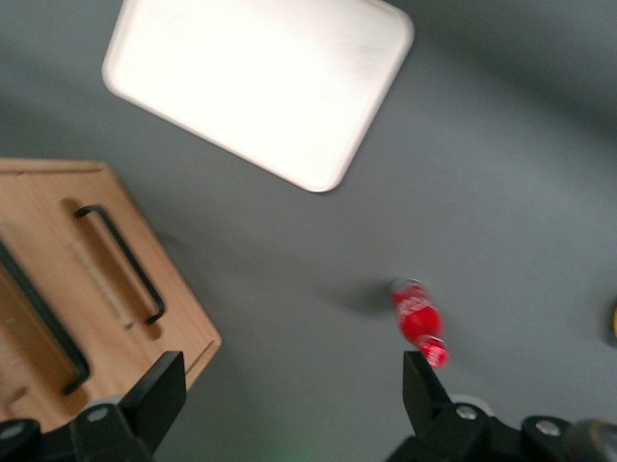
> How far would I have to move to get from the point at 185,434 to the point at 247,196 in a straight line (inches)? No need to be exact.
The point at 185,434 and the point at 247,196 sit about 18 in from each other.
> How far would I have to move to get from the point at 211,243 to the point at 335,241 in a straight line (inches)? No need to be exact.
The point at 211,243 and the point at 335,241 sit about 8 in from each other.
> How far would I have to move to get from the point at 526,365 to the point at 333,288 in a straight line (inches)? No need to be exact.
The point at 526,365 and the point at 333,288 sit about 13 in from each other.
